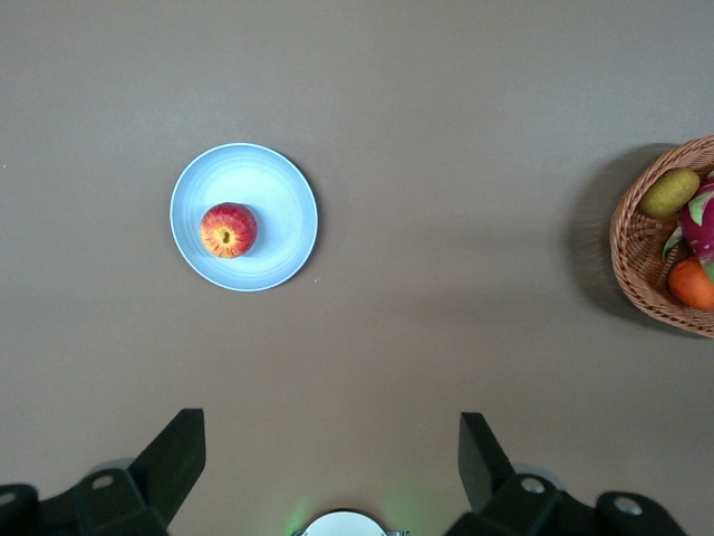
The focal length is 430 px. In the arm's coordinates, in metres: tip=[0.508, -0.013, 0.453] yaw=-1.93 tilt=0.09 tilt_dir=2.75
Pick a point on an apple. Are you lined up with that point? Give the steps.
Apple: pixel (229, 226)
Where the gripper would land: (354, 259)
Offset right in the picture ≈ -0.153 m
Offset up in the picture ≈ 0.055 m
Picture right, in the arm's axes = (cos(yaw), sin(yaw)) = (cos(-1.93), sin(-1.93)) = (-0.352, -0.936)
Picture up, in the arm's axes = (-sin(yaw), cos(yaw)) = (0.936, -0.352)
Move = offset right * picture right + offset up * picture up = -0.153 * (-0.352, -0.936) + 0.055 * (0.936, -0.352) = (0.105, 0.124) m
Goal = tip + move = (0.508, -0.013) + (0.105, 0.124) = (0.613, 0.111) m
Distance to move = sqrt(0.105^2 + 0.124^2) = 0.162 m
Lined up (within 0.02 m)? 0.162 >= 0.02, so no
